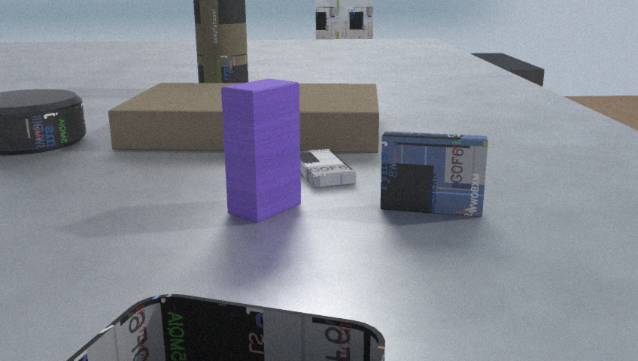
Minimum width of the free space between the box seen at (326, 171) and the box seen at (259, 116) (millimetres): 27 mm
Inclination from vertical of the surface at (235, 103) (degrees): 0°
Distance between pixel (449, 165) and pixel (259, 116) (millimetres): 103 mm
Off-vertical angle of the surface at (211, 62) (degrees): 0°
